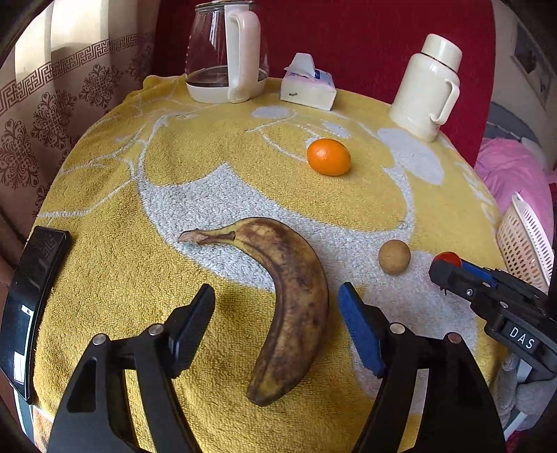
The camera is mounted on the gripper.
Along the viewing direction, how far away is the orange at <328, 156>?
19.2cm

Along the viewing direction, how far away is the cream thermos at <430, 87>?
26.1cm

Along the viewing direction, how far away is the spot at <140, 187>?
17.1cm

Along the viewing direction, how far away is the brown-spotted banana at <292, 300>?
10.8cm

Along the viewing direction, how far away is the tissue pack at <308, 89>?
29.8cm

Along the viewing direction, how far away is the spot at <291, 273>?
11.8cm

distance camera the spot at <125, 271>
12.6cm

